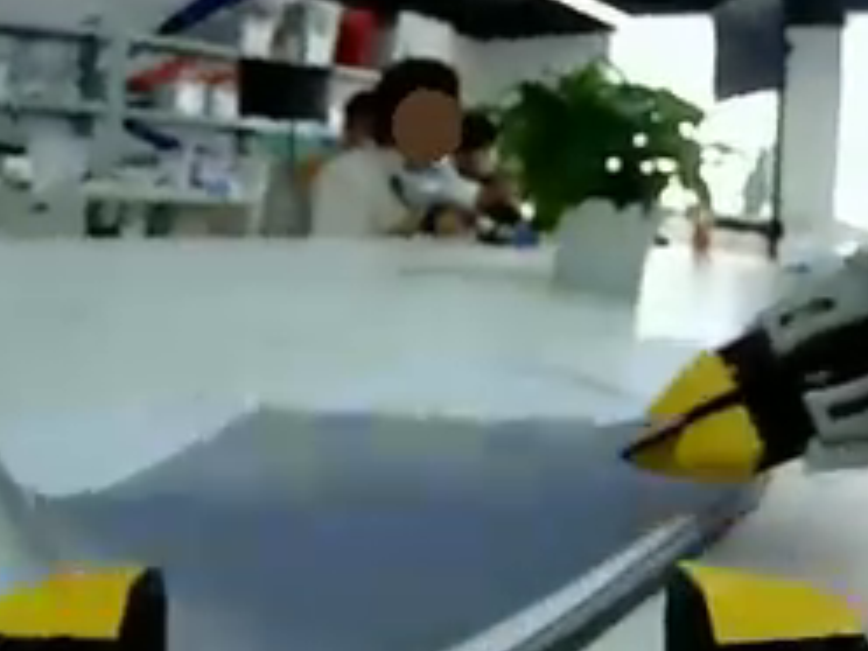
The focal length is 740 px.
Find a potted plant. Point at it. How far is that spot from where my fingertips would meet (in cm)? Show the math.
Where the fingertips would meet: at (392, 552), depth ~ 12.4 cm
Potted plant: at (600, 145), depth ~ 94.7 cm
Forward = object depth - fingertip depth = 94.7 - 12.4 = 82.3 cm
Right of the fingertips ~ 25.7 cm
Down from the fingertips ~ -21.1 cm
Distance = sqrt(forward**2 + right**2 + down**2) = sqrt(82.3**2 + 25.7**2 + (-21.1)**2) = 88.8 cm
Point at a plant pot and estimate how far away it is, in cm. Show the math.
Pixel: (600, 236)
Edge pixels: (557, 238), (646, 256)
Size in the image = sqrt((646 - 557)**2 + (256 - 238)**2) = 91 px
Real size ~ 12.6 cm
Depth = focal length * real size / size in the image = 740 * 12.6 / 91 = 102.5 cm
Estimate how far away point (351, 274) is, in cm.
101.0
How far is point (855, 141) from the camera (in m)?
4.960
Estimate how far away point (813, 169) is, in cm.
522.1
